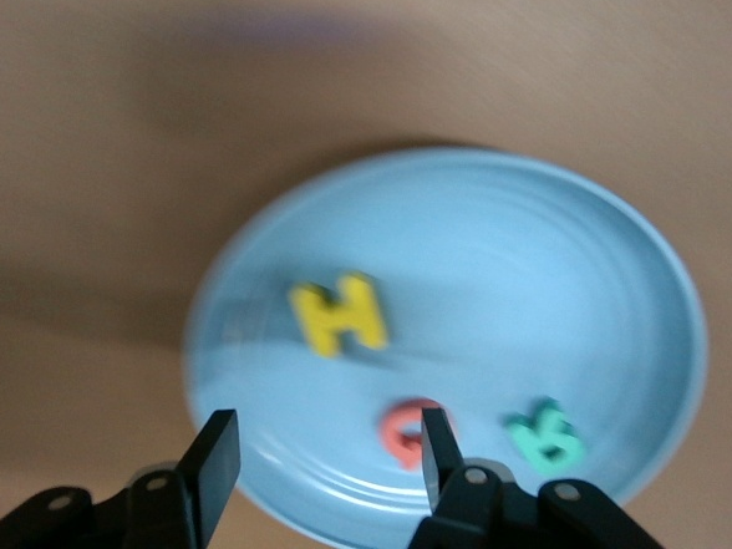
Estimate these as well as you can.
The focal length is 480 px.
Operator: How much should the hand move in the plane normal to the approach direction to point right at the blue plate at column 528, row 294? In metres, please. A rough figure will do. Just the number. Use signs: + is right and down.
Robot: [+0.08, -0.04]
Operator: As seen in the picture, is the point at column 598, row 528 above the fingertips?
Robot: no
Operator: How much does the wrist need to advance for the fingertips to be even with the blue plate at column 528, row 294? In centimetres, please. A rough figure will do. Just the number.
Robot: 3
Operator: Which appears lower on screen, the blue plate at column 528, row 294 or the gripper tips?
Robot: the gripper tips
